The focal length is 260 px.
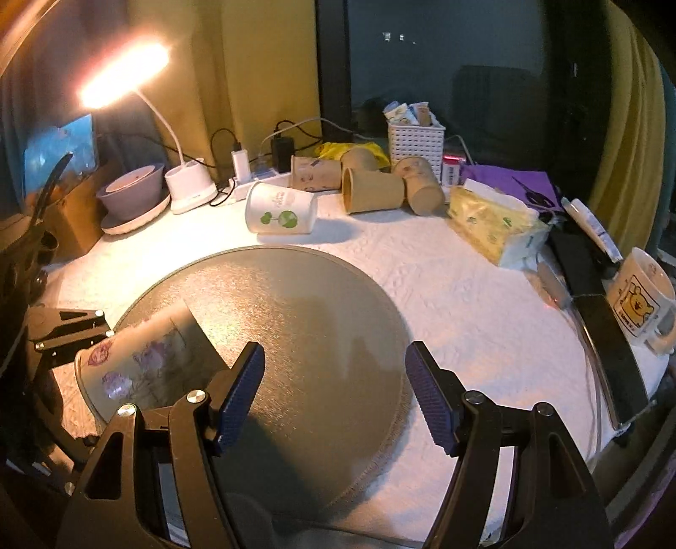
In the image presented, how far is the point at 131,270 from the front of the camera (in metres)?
0.305

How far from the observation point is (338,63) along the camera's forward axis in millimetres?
411

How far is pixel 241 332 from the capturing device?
0.223m

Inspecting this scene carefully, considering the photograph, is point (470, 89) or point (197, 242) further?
point (470, 89)

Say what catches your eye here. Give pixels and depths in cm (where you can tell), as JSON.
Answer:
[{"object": "tissue pack", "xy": [494, 224], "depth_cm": 25.8}, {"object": "white basket", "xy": [416, 142], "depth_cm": 40.8}, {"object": "bear mug", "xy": [642, 296]}, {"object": "lit desk lamp", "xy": [186, 186], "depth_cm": 45.0}]

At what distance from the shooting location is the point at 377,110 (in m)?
0.521

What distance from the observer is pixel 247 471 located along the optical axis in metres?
0.130

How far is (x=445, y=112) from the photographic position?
56.0 centimetres

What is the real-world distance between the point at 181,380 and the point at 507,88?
3.270 feet

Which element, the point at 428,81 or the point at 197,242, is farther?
the point at 428,81

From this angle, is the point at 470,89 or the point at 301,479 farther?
the point at 470,89

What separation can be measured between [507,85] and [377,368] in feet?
2.985

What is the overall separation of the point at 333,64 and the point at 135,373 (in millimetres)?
589

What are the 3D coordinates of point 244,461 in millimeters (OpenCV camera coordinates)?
(-61, 126, 136)

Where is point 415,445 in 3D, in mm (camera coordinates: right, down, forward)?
(55, 116, 144)

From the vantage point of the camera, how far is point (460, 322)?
0.720ft

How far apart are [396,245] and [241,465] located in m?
0.282

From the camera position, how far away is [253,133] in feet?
1.471
